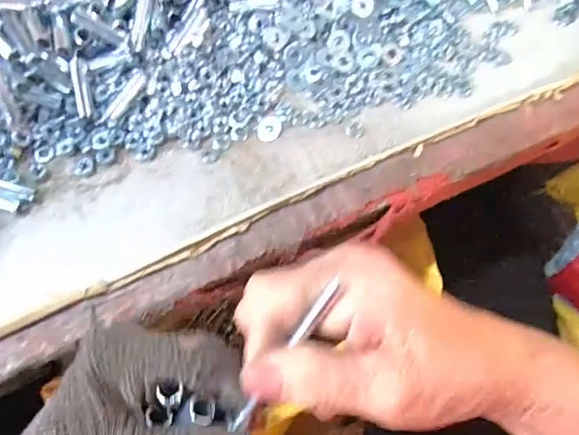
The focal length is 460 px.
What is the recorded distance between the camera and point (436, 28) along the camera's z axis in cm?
38.8

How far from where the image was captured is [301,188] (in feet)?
1.156

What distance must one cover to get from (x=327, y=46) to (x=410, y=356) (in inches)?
11.09

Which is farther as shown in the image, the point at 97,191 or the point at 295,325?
the point at 97,191

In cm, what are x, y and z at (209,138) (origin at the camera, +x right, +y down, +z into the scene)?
(-6.3, -6.3, 36.9)

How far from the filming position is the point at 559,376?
0.207 meters

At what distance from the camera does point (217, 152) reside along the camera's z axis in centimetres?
36.6

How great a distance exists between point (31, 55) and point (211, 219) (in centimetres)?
17.9

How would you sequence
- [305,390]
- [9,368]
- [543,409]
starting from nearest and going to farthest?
[305,390]
[543,409]
[9,368]

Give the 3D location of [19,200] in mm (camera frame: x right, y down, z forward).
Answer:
(-203, -13, 351)

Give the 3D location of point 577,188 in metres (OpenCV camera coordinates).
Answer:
(0.292, -0.029, 0.468)

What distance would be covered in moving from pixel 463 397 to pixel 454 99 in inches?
10.22

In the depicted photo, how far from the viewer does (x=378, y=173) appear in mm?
356

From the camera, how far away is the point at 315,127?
0.371m

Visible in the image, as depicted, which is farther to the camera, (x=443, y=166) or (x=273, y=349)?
(x=443, y=166)

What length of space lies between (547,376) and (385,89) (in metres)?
0.246

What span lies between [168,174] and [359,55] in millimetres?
182

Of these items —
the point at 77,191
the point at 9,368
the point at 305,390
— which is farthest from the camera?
the point at 77,191

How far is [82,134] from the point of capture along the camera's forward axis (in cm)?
36.3

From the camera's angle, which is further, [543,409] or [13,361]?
[13,361]

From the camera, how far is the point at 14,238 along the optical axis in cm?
34.8

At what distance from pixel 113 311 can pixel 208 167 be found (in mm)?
126

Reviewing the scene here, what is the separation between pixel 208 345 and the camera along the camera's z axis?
208mm
